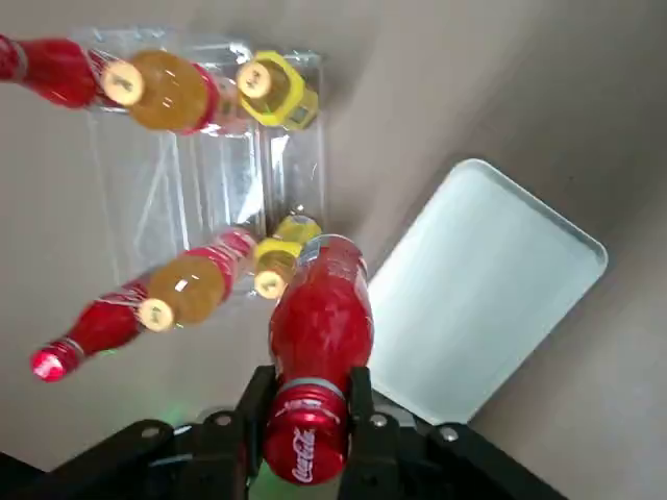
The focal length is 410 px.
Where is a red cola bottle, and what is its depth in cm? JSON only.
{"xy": [318, 324], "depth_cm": 16.6}
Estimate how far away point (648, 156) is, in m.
0.543
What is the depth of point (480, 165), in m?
0.560
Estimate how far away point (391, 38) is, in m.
0.529
